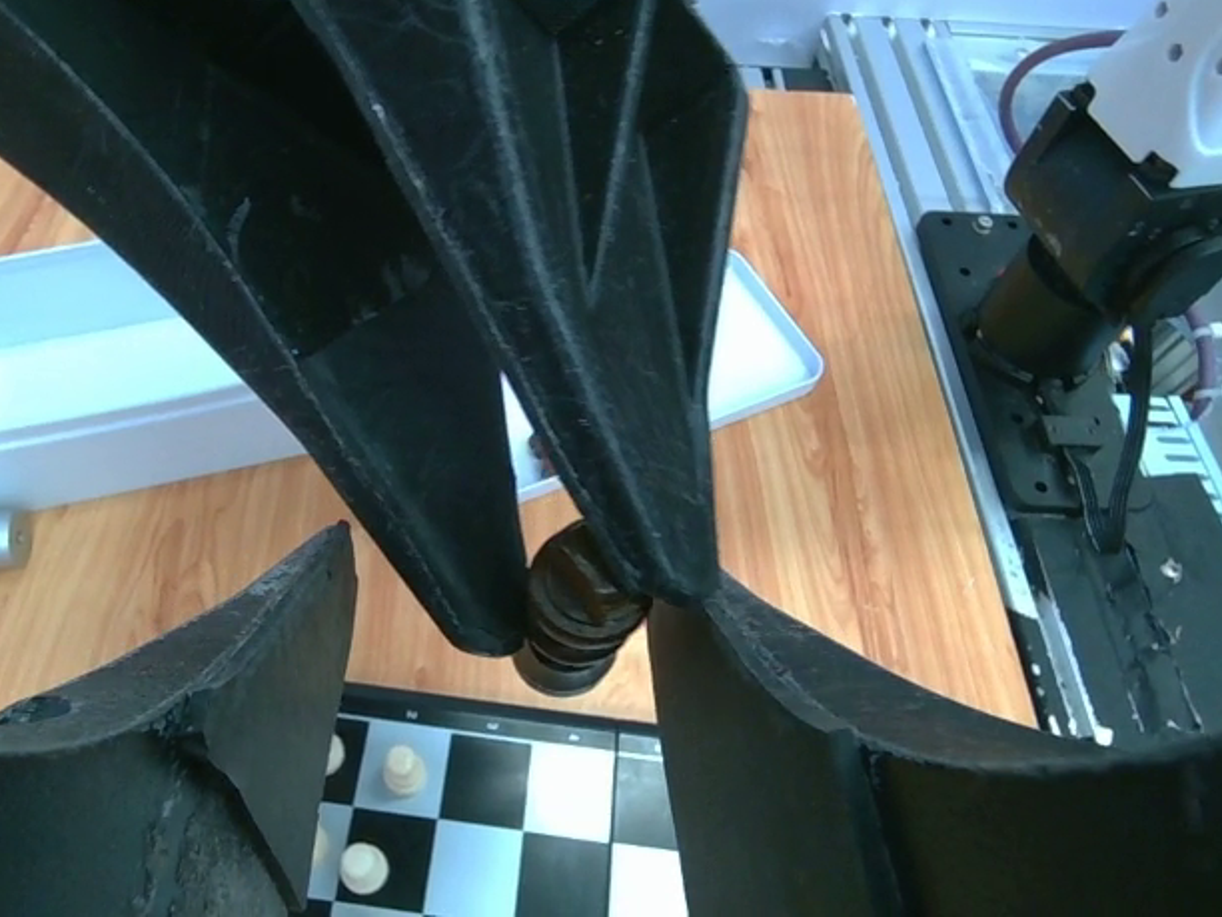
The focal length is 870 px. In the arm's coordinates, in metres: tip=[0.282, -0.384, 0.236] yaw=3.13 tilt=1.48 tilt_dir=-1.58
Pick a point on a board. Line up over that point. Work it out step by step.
Board: pixel (532, 836)
Where the gripper would land: (500, 546)
Gap right in the image ~ 0.009 m
Gap up in the image ~ -0.012 m
Image right, in the arm's axes = (cos(yaw), sin(yaw)) = (cos(3.13), sin(3.13)) = (-1.000, 0.012)
Image up, in the arm's axes = (-sin(yaw), cos(yaw)) = (-0.012, -1.000)
Move = gap right * image right + gap up * image up = 0.009 * (-1.000, 0.012) + (-0.012) * (-0.012, -1.000) = (-0.009, 0.012) m
Target = tip + move = (0.282, -0.384) + (-0.009, 0.012) = (0.273, -0.372) m
Distance to move = sqrt((-0.009)**2 + 0.012**2) = 0.015 m
Lined up before the move (within 0.02 m)? 0.015 < 0.02, so yes
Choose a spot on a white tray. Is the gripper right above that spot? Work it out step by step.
White tray: pixel (66, 378)
Where the gripper would land: (500, 546)
Gap right in the image ~ -0.222 m
Gap up in the image ~ 0.196 m
Image right, in the arm's axes = (cos(yaw), sin(yaw)) = (cos(3.13), sin(3.13)) = (-1.000, 0.012)
Image up, in the arm's axes = (-sin(yaw), cos(yaw)) = (-0.012, -1.000)
Move = gap right * image right + gap up * image up = -0.222 * (-1.000, 0.012) + 0.196 * (-0.012, -1.000) = (0.220, -0.199) m
Target = tip + move = (0.282, -0.384) + (0.220, -0.199) = (0.502, -0.583) m
Distance to move = sqrt(0.220**2 + (-0.199)**2) = 0.297 m
Lined up (within 0.02 m)? 0.297 >= 0.02, so no
